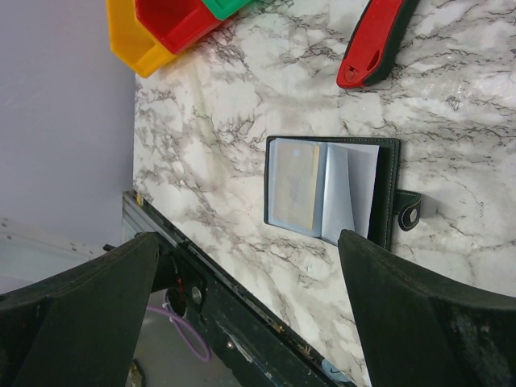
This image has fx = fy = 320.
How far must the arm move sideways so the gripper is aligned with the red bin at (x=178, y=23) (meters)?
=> I'd say 0.097 meters to the left.
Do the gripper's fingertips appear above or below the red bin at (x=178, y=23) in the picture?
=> The gripper's fingertips appear below the red bin at (x=178, y=23) in the picture.
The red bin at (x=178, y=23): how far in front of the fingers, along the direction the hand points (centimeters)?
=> About 35.3 centimeters, forward only.
